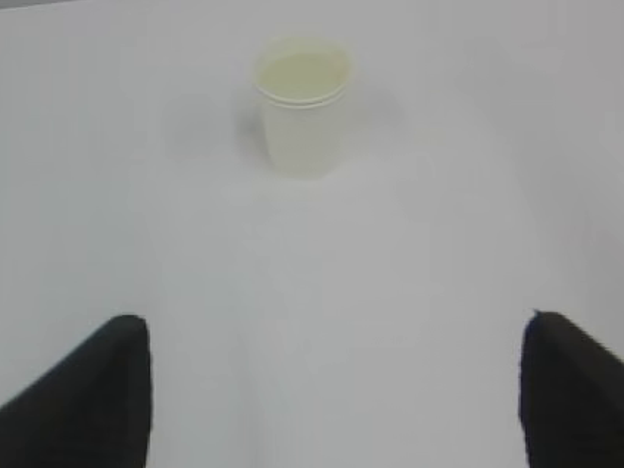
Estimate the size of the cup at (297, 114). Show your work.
True span ~ 9.2 cm
Edge pixels: (290, 176), (307, 37)
Span in the image = sqrt((307 - 290)**2 + (176 - 37)**2) = 140 px
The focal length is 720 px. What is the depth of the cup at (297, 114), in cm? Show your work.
Distance from the camera = focal length * true span / span in the image = 720 * 9.2 / 140 = 47.3 cm
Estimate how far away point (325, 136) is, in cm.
46.1
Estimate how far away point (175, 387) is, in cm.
38.2
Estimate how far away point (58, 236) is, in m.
0.454
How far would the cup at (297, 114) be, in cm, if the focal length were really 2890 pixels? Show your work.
Distance from the camera = focal length * true span / span in the image = 2890 * 9.2 / 140 = 189.9 cm
